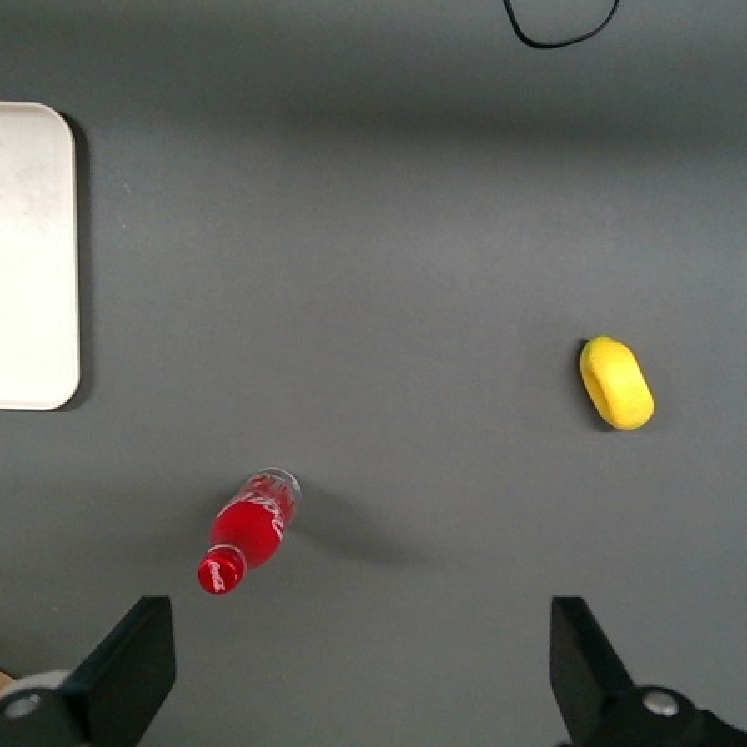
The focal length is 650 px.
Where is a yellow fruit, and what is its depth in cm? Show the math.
Location: (611, 372)
Endpoints: (596, 339), (634, 428)
Apparent span = √((634 - 596)² + (428 - 339)²) = 97 px
Actual span ≈ 8.4 cm
Distance from the camera = focal length × actual span / apparent span = 650 × 8.4 / 97 = 56.3 cm
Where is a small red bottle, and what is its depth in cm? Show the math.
Location: (247, 531)
Endpoints: (217, 515), (278, 547)
Apparent span = √((278 - 217)² + (547 - 515)²) = 69 px
Actual span ≈ 5.2 cm
Distance from the camera = focal length × actual span / apparent span = 650 × 5.2 / 69 = 49.0 cm
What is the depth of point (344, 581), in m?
0.617
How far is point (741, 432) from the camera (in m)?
0.604
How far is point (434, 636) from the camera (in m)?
0.624
